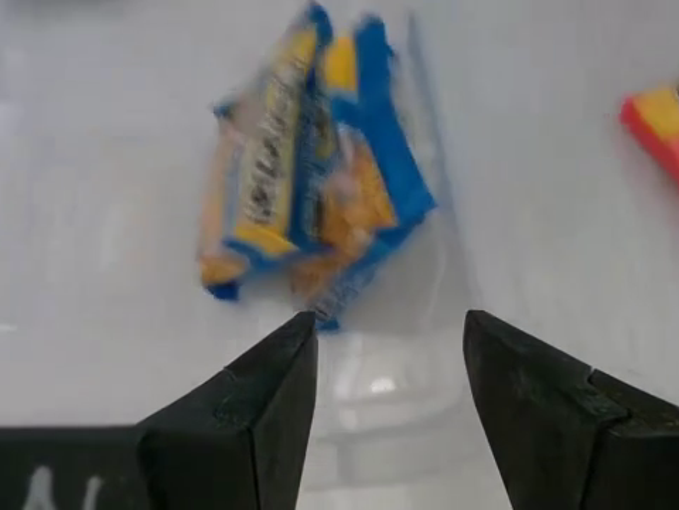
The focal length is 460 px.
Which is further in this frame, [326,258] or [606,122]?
[606,122]

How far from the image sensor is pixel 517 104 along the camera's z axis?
11.71 inches

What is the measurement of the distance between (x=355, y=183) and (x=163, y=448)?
15.7cm

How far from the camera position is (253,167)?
21.7 cm

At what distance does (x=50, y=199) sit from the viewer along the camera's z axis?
344 millimetres

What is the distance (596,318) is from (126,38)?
1.330 feet

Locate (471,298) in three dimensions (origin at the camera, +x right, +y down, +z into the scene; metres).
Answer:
(0.077, 0.025, 0.262)

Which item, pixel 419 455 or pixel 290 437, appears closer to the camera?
pixel 290 437

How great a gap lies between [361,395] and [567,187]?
0.175 metres

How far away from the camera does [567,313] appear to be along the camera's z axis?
249 mm

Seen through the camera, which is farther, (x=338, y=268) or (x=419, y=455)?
(x=419, y=455)

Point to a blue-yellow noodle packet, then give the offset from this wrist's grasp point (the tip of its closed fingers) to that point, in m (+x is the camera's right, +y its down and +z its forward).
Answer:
(307, 169), offset (-0.028, -0.059, 0.102)

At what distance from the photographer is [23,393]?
297 millimetres

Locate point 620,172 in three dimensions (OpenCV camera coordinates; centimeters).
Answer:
(16.9, -5.0, 27.0)

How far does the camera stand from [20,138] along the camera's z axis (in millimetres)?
369

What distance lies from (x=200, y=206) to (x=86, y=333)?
4.36 inches

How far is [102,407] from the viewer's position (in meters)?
0.284

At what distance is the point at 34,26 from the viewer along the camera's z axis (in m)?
0.407
